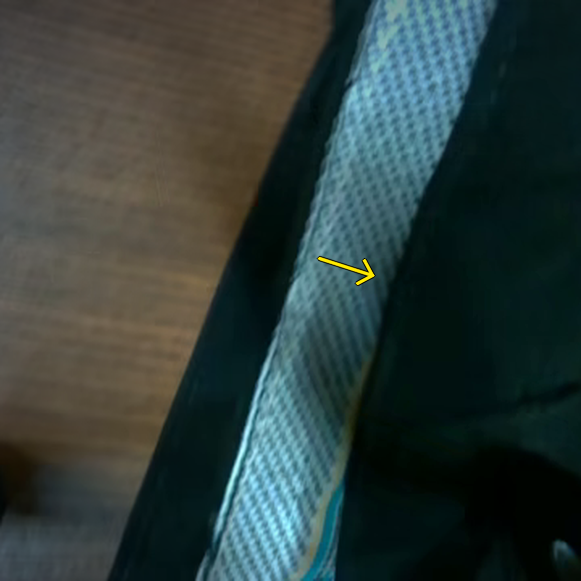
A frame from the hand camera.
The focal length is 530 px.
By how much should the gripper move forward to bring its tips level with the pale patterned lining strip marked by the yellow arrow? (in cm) 2.3
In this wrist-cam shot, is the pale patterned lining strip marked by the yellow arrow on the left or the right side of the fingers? right
